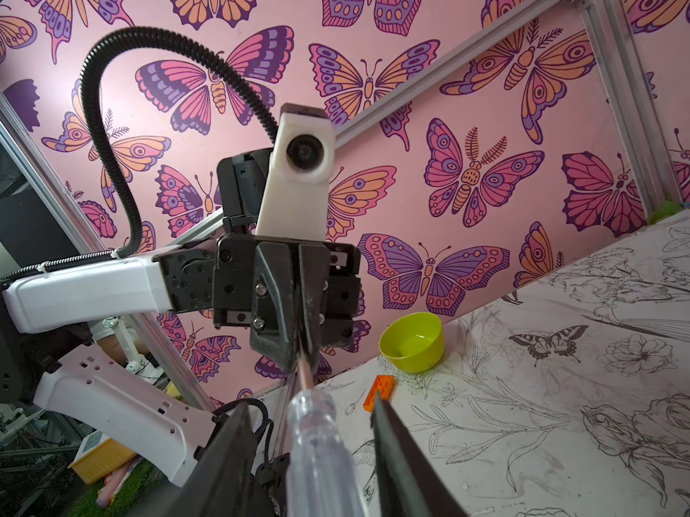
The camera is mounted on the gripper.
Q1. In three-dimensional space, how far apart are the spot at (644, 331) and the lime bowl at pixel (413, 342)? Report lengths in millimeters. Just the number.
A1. 286

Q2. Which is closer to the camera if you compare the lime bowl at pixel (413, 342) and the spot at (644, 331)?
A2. spot at (644, 331)

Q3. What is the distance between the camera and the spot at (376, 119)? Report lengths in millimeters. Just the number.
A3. 524

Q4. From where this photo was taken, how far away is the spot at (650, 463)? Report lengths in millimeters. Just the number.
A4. 287

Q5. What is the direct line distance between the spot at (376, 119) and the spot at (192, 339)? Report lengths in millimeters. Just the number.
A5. 607

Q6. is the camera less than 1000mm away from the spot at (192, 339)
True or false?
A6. True

